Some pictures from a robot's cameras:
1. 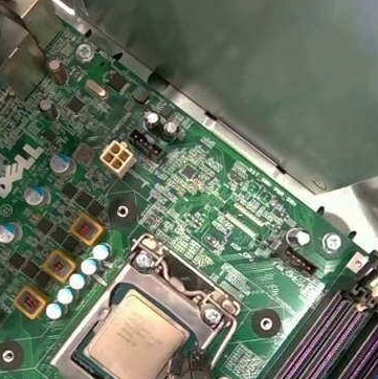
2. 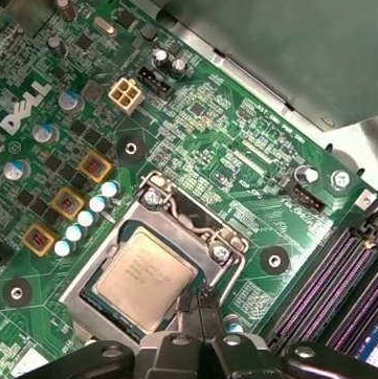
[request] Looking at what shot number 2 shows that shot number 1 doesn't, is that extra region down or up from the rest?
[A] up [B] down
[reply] B
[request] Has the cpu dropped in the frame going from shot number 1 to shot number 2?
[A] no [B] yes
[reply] A
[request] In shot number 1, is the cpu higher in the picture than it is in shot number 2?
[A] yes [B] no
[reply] B
